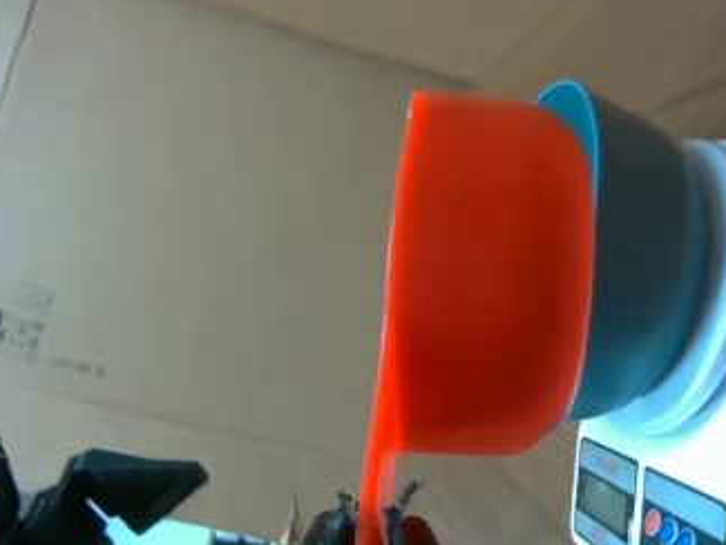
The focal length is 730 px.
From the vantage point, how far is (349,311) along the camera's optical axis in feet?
3.718

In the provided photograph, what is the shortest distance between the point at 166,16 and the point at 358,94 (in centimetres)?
28.9

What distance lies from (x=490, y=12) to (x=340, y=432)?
2.195 feet

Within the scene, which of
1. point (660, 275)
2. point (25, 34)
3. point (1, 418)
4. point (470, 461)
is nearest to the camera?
point (660, 275)

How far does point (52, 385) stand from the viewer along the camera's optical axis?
1.100 meters

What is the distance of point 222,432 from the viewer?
3.711ft

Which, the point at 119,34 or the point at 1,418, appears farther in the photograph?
the point at 1,418

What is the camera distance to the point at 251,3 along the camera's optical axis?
969 millimetres

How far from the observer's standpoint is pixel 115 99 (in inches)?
41.16

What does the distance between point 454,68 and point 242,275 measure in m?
0.434

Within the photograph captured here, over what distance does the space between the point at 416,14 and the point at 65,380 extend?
2.403ft

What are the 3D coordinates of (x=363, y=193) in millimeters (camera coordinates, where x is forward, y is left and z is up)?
(1106, -1, 120)

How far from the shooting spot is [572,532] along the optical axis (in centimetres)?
41.4

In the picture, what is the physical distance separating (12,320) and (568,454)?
892 mm

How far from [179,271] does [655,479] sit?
0.870 meters

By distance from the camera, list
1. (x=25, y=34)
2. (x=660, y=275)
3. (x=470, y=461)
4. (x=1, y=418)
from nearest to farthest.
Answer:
(x=660, y=275), (x=470, y=461), (x=25, y=34), (x=1, y=418)

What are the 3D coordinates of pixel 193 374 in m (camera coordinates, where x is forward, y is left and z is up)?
(1.117, 0.258, -0.156)

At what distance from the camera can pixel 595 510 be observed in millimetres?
388

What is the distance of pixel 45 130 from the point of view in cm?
104.9

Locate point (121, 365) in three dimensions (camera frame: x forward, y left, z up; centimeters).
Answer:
(110.5, 36.3, -14.0)

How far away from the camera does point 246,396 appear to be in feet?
3.706

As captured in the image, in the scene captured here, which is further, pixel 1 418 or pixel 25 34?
pixel 1 418

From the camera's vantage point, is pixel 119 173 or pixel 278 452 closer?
pixel 119 173
